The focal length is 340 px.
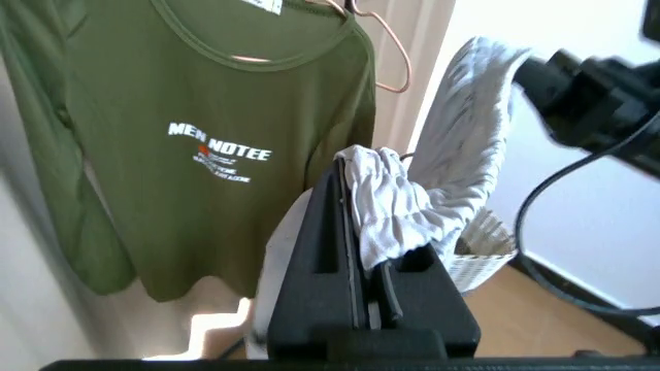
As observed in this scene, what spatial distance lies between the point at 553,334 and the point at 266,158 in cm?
134.7

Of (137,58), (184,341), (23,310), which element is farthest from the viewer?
(184,341)

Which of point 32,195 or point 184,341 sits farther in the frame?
point 184,341

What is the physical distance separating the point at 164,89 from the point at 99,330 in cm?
54.4

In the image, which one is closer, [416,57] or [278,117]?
[278,117]

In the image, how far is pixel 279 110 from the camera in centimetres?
41.6

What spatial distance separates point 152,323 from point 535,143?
4.475ft

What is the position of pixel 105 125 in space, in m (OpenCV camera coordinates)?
(-0.288, -0.074, 0.435)

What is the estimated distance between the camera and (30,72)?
1.312 ft

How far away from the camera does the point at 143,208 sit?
52.7 centimetres

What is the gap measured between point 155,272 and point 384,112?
0.811m

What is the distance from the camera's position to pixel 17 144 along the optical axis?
1.494 feet

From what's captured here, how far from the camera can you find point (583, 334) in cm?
125.9

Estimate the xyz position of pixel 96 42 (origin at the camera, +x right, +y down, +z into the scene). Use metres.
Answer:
(-0.261, -0.158, 0.378)

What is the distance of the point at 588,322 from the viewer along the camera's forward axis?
131.2 centimetres

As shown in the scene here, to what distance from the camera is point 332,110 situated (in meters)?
0.415

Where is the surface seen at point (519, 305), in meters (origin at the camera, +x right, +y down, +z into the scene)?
(0.751, 0.483, 1.305)

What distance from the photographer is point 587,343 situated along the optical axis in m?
1.239

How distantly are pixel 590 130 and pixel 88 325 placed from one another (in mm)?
809

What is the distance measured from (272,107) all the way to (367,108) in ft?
0.379

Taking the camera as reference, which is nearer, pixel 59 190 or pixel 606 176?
pixel 59 190

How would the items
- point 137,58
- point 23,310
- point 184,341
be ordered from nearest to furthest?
1. point 137,58
2. point 23,310
3. point 184,341

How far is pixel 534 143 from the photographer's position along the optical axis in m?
1.245
